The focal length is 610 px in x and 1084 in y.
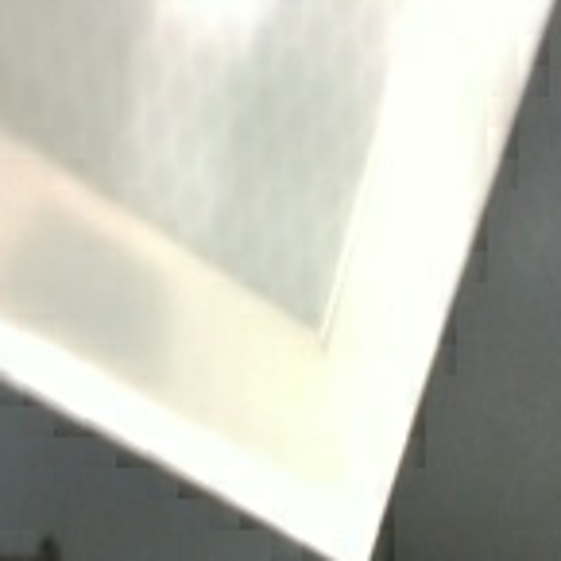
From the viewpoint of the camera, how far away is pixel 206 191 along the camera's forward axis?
5.09 inches

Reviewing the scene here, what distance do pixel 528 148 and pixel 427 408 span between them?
4.1cm

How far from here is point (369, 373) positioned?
0.11 m

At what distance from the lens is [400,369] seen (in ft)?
0.32

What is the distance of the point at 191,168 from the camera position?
12.8 centimetres

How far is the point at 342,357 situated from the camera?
0.414 feet

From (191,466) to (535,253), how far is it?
0.292 feet

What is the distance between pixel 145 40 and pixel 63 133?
0.02 metres

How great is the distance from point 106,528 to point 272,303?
0.06 m

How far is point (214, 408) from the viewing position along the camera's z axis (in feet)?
0.33

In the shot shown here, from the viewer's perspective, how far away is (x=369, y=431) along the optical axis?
0.10m

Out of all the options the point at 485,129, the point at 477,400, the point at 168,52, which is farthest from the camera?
the point at 477,400

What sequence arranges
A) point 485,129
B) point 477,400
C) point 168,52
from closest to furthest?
1. point 485,129
2. point 168,52
3. point 477,400

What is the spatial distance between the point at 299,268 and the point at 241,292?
0.01 m

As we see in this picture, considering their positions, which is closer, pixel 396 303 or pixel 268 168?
pixel 396 303

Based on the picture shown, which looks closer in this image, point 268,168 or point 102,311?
point 102,311

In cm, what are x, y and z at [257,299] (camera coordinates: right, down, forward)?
(-0.5, 0.2, 13.4)

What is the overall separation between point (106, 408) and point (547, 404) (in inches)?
4.32

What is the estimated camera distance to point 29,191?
0.12 metres

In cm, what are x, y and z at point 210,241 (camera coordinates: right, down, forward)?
(-1.5, -0.5, 13.2)

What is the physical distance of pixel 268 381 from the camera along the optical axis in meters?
0.11

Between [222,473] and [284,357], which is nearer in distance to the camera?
[222,473]

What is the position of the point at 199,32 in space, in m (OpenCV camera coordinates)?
(-0.016, -0.028, 0.122)
